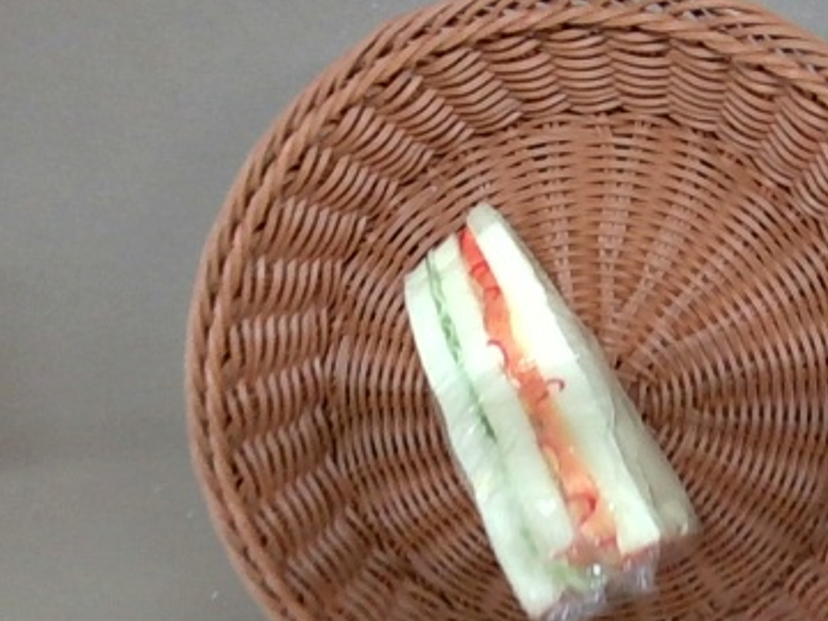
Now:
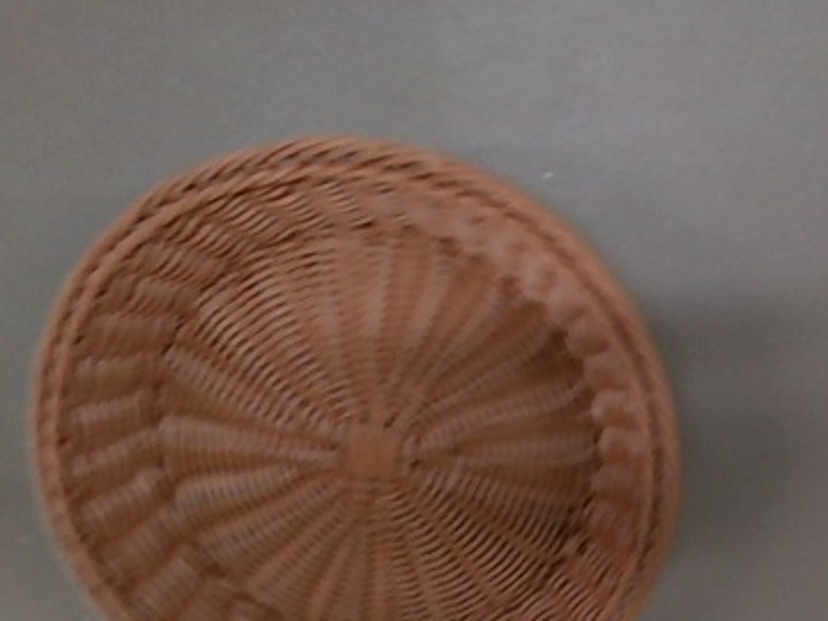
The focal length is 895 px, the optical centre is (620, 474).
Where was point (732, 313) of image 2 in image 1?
out of view
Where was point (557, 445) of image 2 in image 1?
[819, 404]
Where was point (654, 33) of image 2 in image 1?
out of view
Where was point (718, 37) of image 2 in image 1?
out of view
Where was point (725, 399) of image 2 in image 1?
out of view
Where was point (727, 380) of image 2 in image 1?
out of view
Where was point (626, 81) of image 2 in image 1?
out of view
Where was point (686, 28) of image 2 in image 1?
out of view
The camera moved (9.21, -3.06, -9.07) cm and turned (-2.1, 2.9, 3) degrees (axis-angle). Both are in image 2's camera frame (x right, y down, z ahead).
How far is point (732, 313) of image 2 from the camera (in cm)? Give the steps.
In image 1: out of view, so can't triangulate
Depth ≈ 45.1 cm
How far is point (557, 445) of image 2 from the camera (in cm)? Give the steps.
In image 1: (819, 404)
Lens distortion: small
With the camera's turn undone = (819, 404) rotated by (2.1, -2.9, -3) degrees = (768, 363)
Shift in x = 768 − 557 = 211 px
Pixels from centre = 768 − 620 = 148 px
Depth = (focal length × move right − pixels from centre × move ahead) / shift = (895 × 9.21 − 148 × (-9.07)) / 211 = (8242.95 − (-1342.36)) / 211 = 9585.31 / 211 = 45.4 cm
